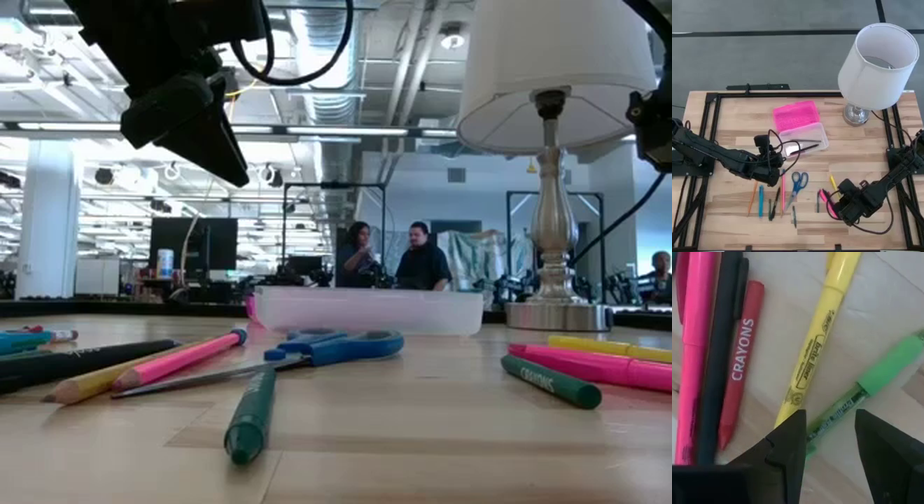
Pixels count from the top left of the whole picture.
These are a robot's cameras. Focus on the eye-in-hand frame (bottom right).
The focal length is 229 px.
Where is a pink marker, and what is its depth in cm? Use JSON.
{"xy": [694, 343], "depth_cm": 11.3}
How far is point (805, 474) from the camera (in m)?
0.122
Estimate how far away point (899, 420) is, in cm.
11.6
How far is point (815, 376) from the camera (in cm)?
11.7
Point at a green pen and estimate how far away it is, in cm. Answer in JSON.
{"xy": [879, 372], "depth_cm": 11.0}
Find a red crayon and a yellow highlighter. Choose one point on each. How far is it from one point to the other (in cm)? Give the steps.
Red crayon: pixel (740, 357), depth: about 11.4 cm
Yellow highlighter: pixel (820, 335), depth: about 11.0 cm
Gap in the image plane: about 4.1 cm
Depth gap = 11.4 - 11.0 = 0.4 cm
Total distance = sqrt(gap in the image plane^2 + depth gap^2) = sqrt(4.1^2 + 0.4^2) = 4.1 cm
